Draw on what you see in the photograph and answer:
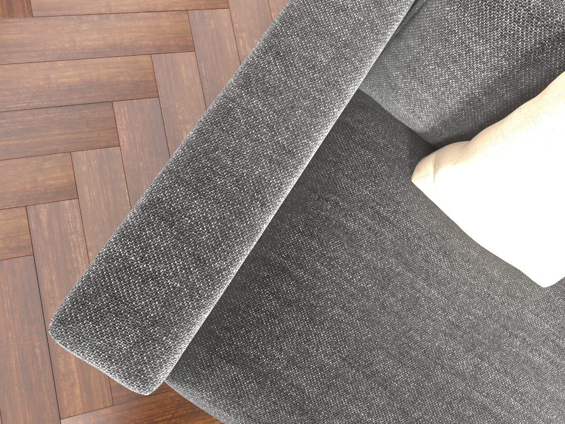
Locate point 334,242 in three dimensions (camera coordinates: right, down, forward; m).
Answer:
(0.12, 0.05, 1.14)

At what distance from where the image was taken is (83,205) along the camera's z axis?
1368mm

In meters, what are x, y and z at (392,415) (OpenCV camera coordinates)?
(0.25, 0.44, 1.12)

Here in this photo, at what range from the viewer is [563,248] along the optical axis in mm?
1127

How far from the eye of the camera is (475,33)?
97cm

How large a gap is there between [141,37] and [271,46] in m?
0.76

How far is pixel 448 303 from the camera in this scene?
1198mm

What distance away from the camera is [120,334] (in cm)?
75

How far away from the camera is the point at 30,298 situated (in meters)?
1.30

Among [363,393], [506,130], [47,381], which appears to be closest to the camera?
[506,130]

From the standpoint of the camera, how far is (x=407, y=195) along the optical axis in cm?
121

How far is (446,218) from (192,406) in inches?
33.9

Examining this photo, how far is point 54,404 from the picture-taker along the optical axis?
50.6 inches

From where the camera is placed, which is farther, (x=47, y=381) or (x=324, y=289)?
(x=47, y=381)

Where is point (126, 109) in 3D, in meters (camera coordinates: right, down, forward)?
(-0.46, -0.33, 1.43)

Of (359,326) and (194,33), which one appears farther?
(194,33)

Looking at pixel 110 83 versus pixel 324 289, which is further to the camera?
pixel 110 83

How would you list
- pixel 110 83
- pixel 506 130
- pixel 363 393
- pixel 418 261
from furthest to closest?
pixel 110 83 → pixel 418 261 → pixel 363 393 → pixel 506 130

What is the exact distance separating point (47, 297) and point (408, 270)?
949 millimetres

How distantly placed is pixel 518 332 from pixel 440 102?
62cm

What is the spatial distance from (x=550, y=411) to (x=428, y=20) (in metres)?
0.99

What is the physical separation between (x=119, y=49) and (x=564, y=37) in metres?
1.16

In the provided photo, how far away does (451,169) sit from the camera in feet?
3.59
